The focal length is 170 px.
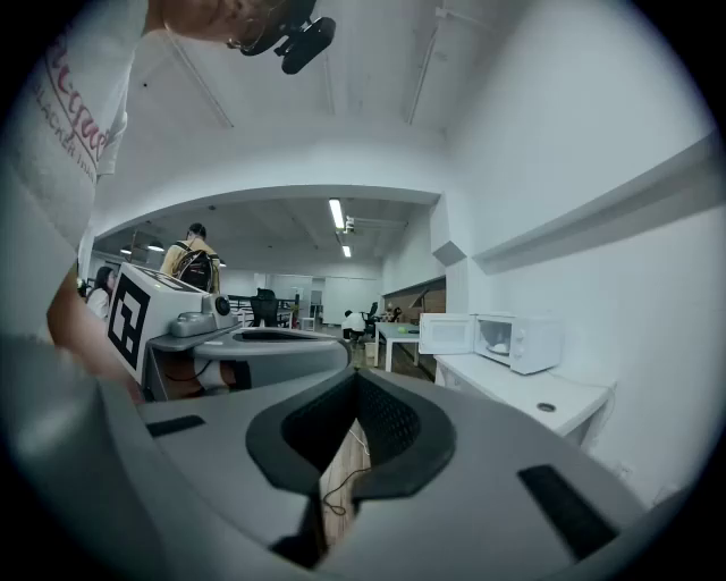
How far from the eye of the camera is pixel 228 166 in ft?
4.93

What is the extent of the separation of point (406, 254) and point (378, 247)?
191.6cm

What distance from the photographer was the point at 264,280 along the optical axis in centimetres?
505.1

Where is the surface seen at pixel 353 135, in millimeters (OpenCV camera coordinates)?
(-94, -1686, 1551)

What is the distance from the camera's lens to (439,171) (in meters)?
1.51

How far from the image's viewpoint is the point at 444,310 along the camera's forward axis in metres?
2.10

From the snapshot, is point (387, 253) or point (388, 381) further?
point (387, 253)

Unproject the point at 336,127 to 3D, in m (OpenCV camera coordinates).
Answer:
(-0.297, -1.857, 1.569)

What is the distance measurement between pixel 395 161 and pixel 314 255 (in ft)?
13.70

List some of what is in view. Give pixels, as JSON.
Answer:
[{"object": "white table", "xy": [533, 398]}, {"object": "white microwave", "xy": [521, 344]}]

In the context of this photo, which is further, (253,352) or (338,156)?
(338,156)

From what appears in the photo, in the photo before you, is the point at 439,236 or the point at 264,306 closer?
the point at 439,236

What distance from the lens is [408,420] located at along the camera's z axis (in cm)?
6.0

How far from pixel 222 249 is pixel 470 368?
6.95 meters

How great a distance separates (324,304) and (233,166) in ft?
14.06

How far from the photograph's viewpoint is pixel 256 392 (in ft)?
0.21

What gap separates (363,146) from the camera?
1.53m

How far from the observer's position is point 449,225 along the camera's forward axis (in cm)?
135.9
